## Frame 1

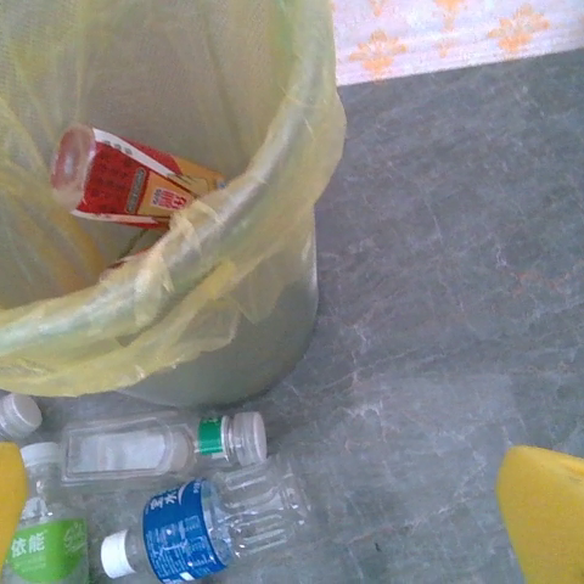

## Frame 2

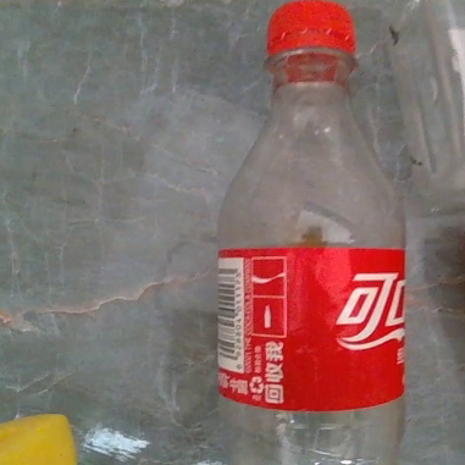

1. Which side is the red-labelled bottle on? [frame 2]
right
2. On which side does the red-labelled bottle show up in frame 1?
left
